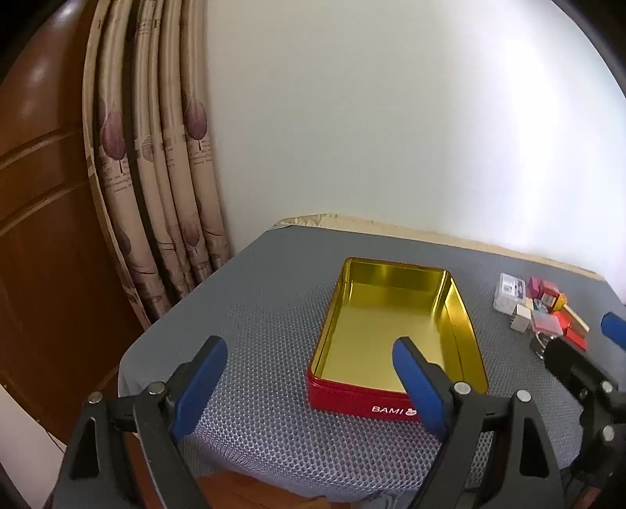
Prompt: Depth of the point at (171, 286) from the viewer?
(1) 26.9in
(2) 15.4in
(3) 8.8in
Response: (1) 26.9in

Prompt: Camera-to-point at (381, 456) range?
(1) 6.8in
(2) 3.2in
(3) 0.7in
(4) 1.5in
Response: (1) 6.8in

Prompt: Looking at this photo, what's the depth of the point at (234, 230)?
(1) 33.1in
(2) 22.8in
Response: (1) 33.1in

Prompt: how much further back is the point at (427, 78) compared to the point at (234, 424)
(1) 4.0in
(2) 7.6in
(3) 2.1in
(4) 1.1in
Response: (2) 7.6in

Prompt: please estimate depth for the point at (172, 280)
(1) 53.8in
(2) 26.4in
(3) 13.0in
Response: (2) 26.4in

